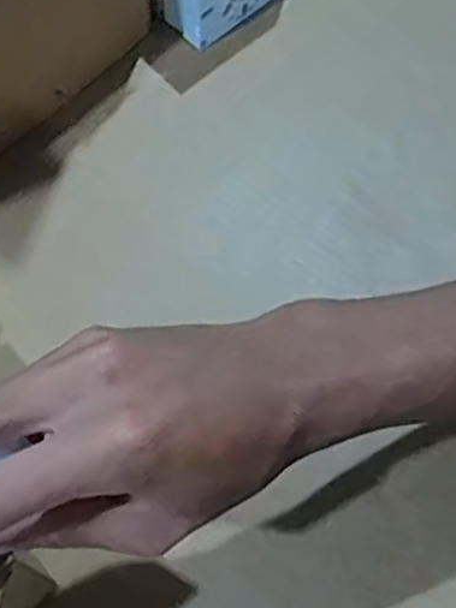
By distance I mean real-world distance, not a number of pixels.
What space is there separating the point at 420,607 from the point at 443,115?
30.1cm

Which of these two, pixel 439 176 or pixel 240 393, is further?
pixel 439 176

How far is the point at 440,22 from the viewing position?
0.56 m

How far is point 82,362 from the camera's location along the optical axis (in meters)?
0.26

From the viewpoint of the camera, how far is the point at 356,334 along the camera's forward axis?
323 millimetres

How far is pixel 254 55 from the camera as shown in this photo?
539 millimetres

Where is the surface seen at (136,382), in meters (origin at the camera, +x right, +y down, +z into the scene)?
(-0.030, 0.025, 0.268)

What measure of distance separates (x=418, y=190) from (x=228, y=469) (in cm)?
29.2

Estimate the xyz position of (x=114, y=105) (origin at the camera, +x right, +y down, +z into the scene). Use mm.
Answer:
(-72, -127, 515)

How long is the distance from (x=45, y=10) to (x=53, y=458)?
0.994 ft

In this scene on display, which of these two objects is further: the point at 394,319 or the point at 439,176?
the point at 439,176

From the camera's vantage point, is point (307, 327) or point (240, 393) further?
point (307, 327)

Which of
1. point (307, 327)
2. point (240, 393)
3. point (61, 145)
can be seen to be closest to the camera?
point (240, 393)

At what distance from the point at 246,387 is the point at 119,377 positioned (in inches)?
1.88

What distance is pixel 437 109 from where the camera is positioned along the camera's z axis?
546 millimetres

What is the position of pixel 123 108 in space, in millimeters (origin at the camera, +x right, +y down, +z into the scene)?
(-66, -124, 512)

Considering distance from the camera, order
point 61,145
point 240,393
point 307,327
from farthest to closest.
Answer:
1. point 61,145
2. point 307,327
3. point 240,393

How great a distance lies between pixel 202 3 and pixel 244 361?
304 mm

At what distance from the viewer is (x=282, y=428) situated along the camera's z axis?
293mm

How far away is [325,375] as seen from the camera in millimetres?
308

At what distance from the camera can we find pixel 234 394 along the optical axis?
285 mm

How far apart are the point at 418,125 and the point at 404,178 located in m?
0.05

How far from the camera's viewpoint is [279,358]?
30.4 cm
